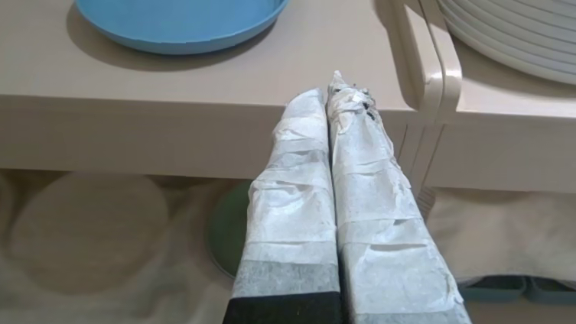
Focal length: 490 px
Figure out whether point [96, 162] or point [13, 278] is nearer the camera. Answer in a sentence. Looking at point [13, 278] and point [96, 162], the camera sits closer to point [96, 162].
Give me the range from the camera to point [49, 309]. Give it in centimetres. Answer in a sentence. The camera depth at point [49, 309] is 71.1cm.
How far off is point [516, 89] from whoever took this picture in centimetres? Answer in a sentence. The distance between the lens and point [516, 89] is 39.2cm.
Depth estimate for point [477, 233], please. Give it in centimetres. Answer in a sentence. The distance from the camera to point [477, 233] comes out to 64.6cm.
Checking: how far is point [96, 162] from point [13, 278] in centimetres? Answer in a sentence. distance from point [96, 162] to point [13, 278] is roughly 42.4cm
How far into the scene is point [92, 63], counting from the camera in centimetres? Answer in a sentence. Point [92, 63] has a depth from the camera of 39.5cm.
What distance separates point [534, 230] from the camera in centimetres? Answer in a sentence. The camera depth at point [534, 230] is 64.7cm.
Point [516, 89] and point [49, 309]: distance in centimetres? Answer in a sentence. Going straight from point [516, 89] to point [49, 309] covers 66.9cm.
